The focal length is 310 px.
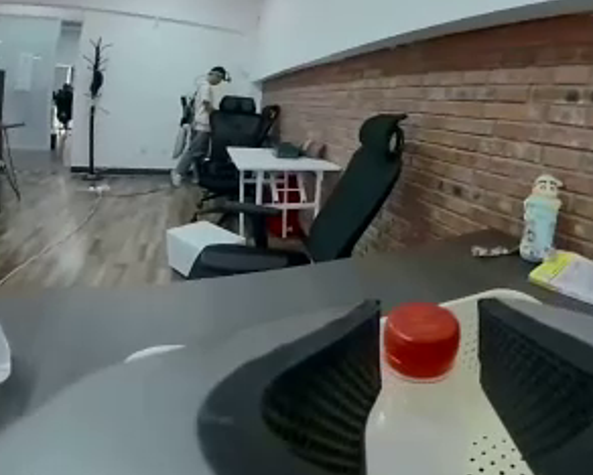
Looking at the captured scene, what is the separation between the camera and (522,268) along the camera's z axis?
1.950 ft

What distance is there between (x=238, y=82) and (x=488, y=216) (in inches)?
173.41

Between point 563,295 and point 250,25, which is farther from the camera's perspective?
point 250,25

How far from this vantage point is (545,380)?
6.5 centimetres

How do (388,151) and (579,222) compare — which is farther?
(388,151)

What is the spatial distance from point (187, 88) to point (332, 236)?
4.05m

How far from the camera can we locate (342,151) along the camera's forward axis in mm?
1878

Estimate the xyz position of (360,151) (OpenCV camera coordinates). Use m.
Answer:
(0.268, -0.377, 1.320)

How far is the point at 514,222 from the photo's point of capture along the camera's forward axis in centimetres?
76.6

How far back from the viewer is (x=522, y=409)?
7.8 cm

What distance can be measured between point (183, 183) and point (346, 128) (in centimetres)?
299.1

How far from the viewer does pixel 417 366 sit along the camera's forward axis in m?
0.13

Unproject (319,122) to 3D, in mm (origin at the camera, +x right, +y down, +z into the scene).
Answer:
(136, -830, 2203)

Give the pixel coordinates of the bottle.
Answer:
(415,449)

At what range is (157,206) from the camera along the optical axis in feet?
11.15

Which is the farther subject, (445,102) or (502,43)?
(445,102)

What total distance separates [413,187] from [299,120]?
1.73 m

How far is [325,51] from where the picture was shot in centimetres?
170.5
